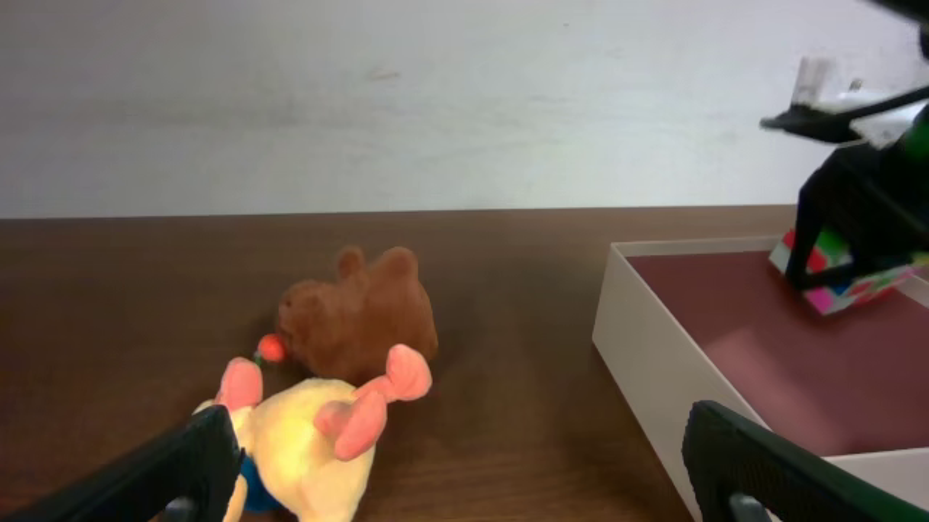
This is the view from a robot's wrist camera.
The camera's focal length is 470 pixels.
Pulling a string tight with the brown plush as the anchor and the multicoloured puzzle cube @ <831, 299> as the far end, which way does it stretch in the image, left or right? Right.
If some code reports x(the brown plush) < x(the multicoloured puzzle cube @ <831, 299>) for this photo, which way across the image, right or left, does its x-axis run? Right.
